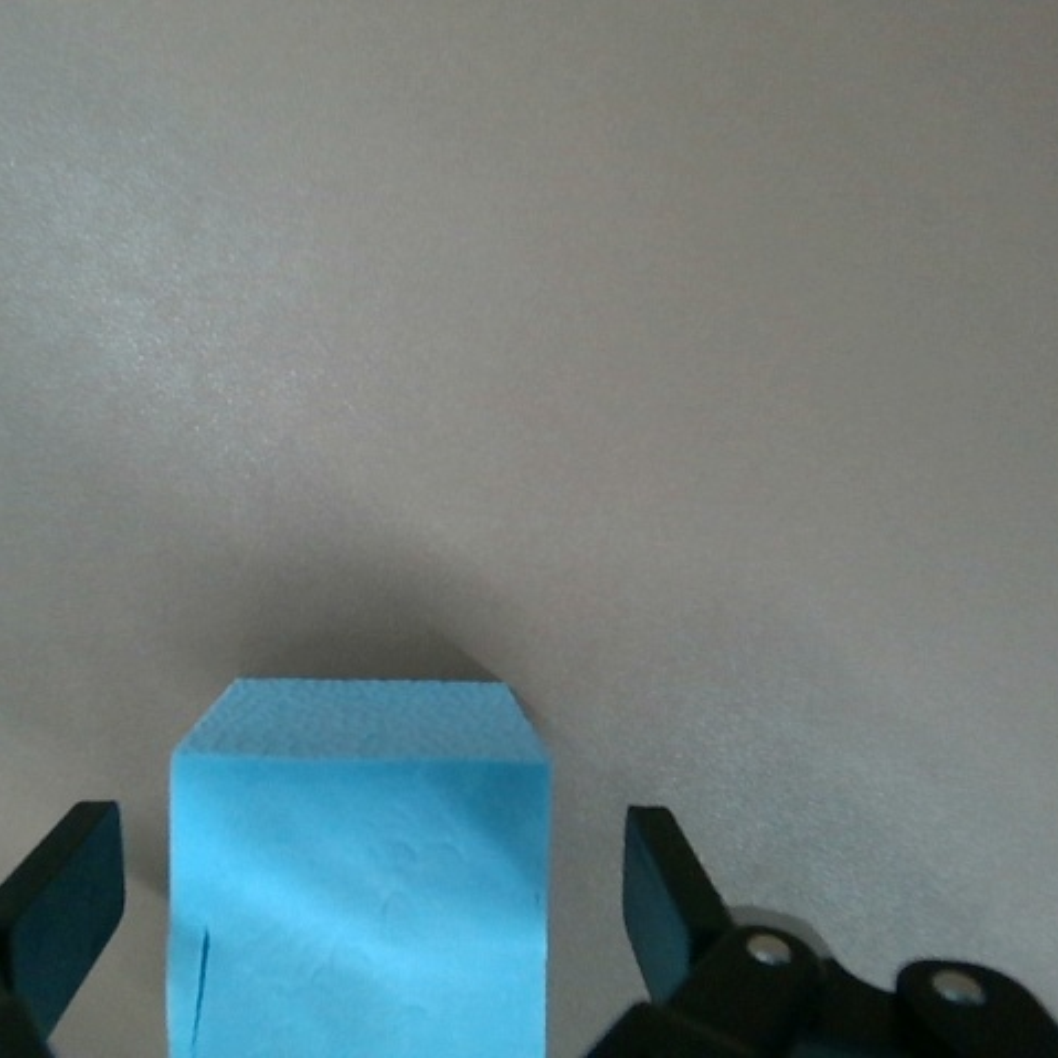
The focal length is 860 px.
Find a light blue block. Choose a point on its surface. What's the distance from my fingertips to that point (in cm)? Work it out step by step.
Where the fingertips would meet: at (372, 861), depth: about 16.4 cm
Light blue block: at (358, 824), depth: about 13.1 cm
Ahead = object depth - fingertip depth = 13.1 - 16.4 = -3.3 cm
Right of the fingertips: about 0.0 cm
Down from the fingertips: about -1.8 cm
Distance = sqrt(ahead^2 + right^2 + down^2) = sqrt((-3.3)^2 + 0.0^2 + (-1.8)^2) = 3.8 cm
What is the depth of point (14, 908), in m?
0.116
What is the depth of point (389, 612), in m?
0.189
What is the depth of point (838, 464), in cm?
19.2
